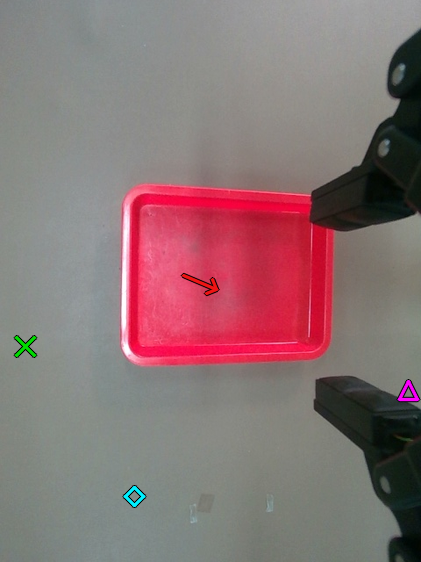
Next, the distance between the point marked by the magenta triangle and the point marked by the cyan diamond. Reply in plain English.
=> It's about 511 mm.
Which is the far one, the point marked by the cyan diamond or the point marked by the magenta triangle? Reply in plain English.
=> The point marked by the magenta triangle is further.
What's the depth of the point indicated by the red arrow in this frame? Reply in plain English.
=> The camera is 542 mm from the point indicated by the red arrow.
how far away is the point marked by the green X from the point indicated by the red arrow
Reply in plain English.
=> It's about 295 mm.
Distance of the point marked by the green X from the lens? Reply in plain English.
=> Estimated at 492 mm.
